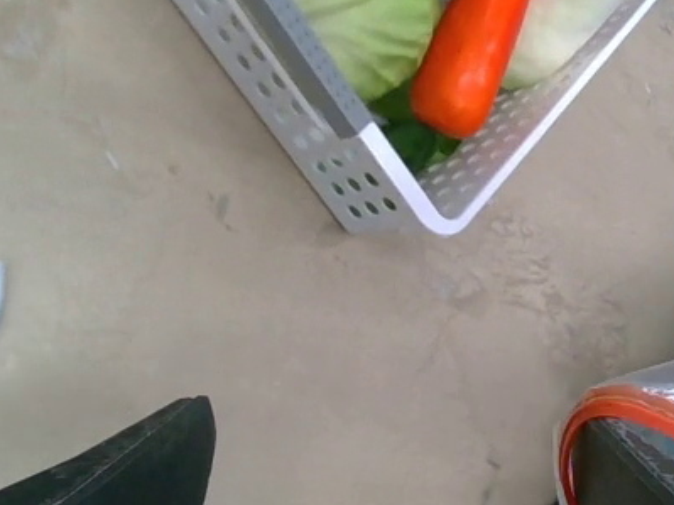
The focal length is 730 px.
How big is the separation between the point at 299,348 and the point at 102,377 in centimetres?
9.7

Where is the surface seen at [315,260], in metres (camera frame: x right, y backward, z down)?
(-0.010, -0.385, 0.005)

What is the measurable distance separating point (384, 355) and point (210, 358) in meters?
0.102

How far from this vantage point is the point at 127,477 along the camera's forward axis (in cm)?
10.7

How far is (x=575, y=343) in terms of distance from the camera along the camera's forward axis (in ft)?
1.618

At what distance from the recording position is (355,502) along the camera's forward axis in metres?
0.382

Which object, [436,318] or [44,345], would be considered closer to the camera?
[44,345]

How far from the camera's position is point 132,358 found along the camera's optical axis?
0.329 meters

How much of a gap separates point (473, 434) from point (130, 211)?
236mm

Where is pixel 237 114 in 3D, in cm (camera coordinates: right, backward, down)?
(-4.8, -37.0, -6.7)

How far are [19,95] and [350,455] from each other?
22.8 centimetres

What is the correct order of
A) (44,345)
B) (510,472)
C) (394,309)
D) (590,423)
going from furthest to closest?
(510,472), (394,309), (44,345), (590,423)

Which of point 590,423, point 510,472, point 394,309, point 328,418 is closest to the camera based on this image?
point 590,423

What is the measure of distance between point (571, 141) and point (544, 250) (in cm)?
8.9

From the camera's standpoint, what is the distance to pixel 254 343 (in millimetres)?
361

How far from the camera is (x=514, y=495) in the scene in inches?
17.59

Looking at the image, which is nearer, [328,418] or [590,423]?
[590,423]

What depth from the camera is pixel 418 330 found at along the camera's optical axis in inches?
16.45

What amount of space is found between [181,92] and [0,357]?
0.141 m

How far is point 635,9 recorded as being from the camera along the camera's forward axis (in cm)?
43.1

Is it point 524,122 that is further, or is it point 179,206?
point 524,122

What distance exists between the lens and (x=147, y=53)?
0.349 m

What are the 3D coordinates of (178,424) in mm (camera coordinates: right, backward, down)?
(-27, -130, 30)
